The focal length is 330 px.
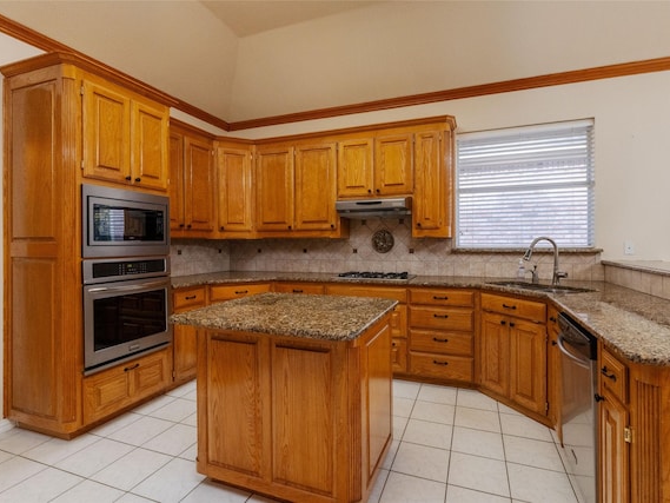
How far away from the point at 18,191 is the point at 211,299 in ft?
5.34

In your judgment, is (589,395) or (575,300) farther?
(575,300)

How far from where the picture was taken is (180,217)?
3423 millimetres

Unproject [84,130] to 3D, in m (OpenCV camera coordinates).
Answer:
(-1.62, -0.79, 2.25)

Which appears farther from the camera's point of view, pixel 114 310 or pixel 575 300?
pixel 114 310

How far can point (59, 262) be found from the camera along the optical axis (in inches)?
86.9

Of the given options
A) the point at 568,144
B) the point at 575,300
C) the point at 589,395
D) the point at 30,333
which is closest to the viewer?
the point at 589,395

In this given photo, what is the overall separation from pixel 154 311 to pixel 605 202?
3.98 m

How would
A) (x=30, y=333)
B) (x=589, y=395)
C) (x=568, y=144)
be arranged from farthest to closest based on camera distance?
1. (x=568, y=144)
2. (x=30, y=333)
3. (x=589, y=395)

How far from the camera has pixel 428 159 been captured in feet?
10.6

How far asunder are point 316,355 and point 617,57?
3.56 metres

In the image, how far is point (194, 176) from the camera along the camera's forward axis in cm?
360

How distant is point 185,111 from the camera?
12.5 feet

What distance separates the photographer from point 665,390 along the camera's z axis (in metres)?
0.99

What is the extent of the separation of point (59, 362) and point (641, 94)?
16.1ft

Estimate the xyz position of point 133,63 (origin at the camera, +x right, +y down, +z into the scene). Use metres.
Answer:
(-1.79, -1.68, 3.06)

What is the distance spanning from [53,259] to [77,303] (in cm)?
32

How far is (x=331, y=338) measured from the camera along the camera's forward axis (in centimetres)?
130

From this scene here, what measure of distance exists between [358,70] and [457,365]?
302cm

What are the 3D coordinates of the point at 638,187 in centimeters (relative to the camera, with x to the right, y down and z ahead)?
(268, -56, 282)

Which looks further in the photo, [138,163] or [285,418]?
[138,163]

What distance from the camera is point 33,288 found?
7.54 feet

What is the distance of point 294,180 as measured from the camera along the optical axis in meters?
3.80
